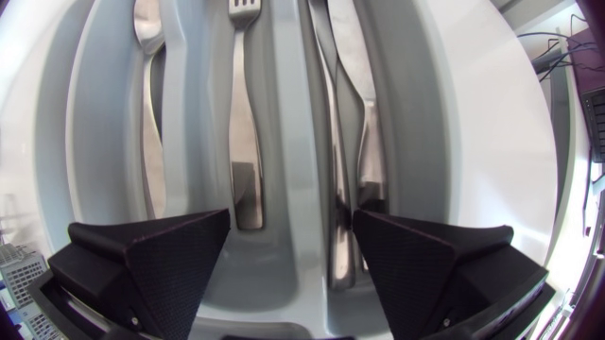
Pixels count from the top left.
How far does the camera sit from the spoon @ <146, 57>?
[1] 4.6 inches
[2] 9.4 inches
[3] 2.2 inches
[1] 4.6 inches
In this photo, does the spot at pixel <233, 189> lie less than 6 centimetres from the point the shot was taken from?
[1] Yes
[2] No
[2] No
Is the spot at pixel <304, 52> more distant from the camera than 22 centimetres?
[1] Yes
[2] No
[2] No
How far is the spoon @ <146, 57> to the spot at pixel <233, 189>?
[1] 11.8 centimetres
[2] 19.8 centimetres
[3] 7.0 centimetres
[1] 11.8 centimetres
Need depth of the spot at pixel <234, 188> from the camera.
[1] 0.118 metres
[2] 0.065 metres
[1] 0.118 metres
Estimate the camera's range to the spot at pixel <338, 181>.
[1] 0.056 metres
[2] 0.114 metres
[2] 0.114 metres
